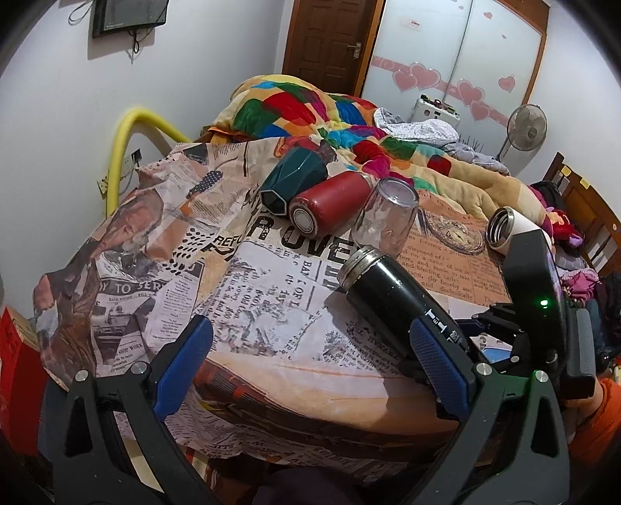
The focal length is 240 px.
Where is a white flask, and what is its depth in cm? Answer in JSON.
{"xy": [509, 229], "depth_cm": 29.8}
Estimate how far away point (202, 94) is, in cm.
127.9
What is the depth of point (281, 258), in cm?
28.1
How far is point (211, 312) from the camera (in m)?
0.226
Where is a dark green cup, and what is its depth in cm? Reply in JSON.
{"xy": [293, 179], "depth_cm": 29.5}
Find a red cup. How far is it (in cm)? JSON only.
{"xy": [326, 206], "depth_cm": 27.3}
